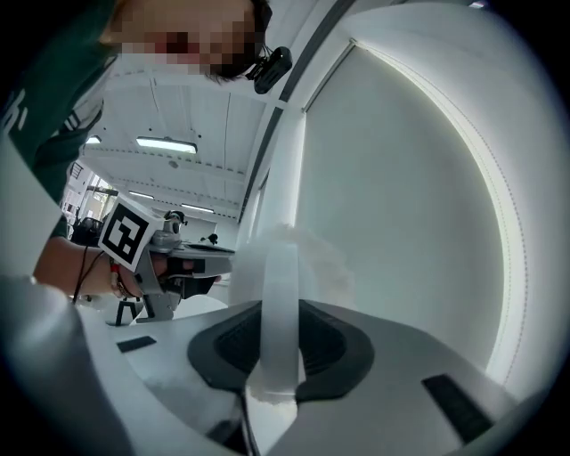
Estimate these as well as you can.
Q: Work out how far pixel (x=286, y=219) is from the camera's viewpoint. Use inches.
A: 30.6 inches.
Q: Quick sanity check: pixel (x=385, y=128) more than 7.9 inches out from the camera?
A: Yes.
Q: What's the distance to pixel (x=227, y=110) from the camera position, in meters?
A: 1.320 meters.
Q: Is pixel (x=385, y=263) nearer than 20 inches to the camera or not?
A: Yes.
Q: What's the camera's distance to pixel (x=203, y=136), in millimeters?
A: 1707 millimeters.
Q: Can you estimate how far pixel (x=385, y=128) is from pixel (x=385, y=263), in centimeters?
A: 38.0 centimeters.
